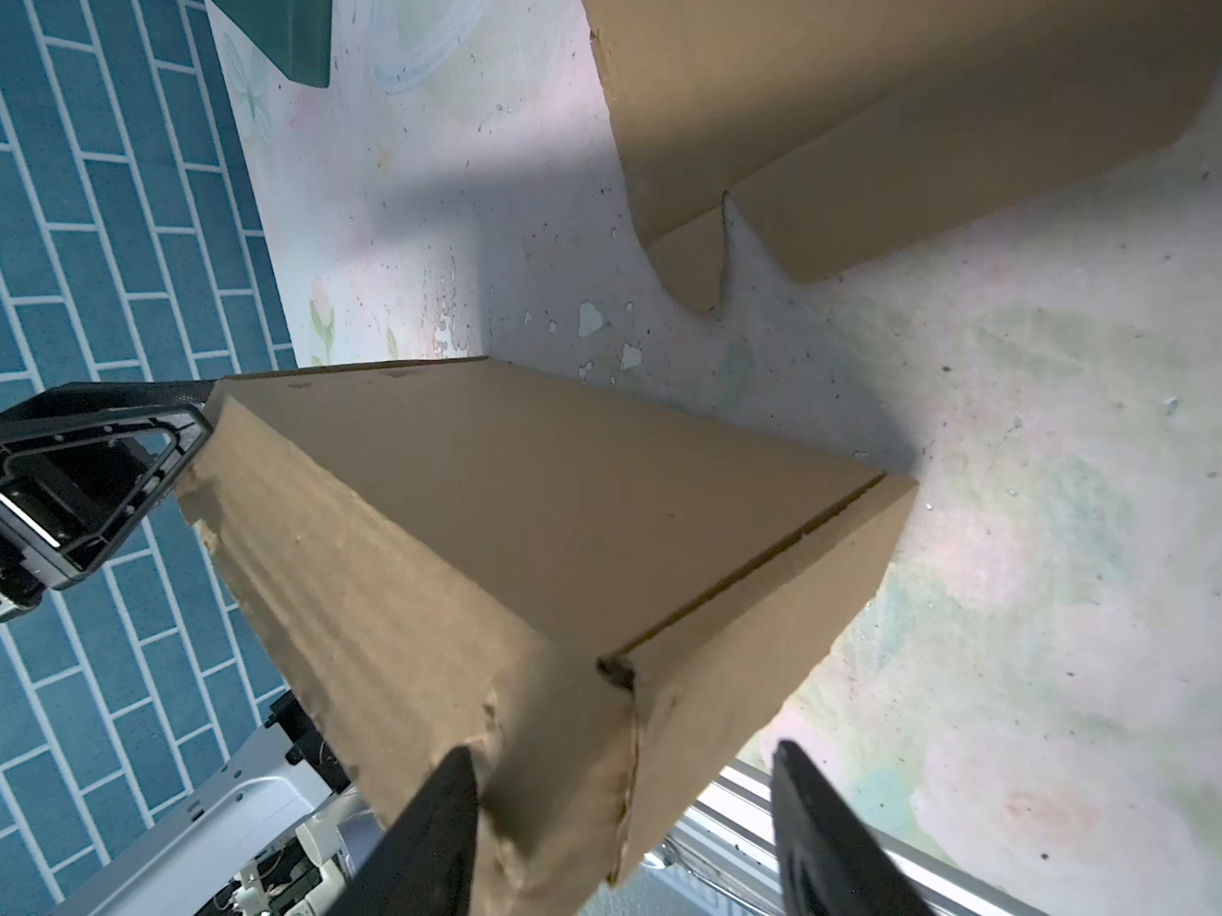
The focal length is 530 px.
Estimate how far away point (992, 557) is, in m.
0.203
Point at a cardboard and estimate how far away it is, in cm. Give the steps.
Pixel: (876, 110)
Endpoints: (617, 145), (1164, 145)
Apparent size = 1164 − 617 = 547 px
Real size ≈ 19.9 cm
Depth = focal length × real size ÷ apparent size = 530 × 19.9 ÷ 547 = 19.3 cm
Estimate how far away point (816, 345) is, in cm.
22.6
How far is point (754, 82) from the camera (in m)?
0.212
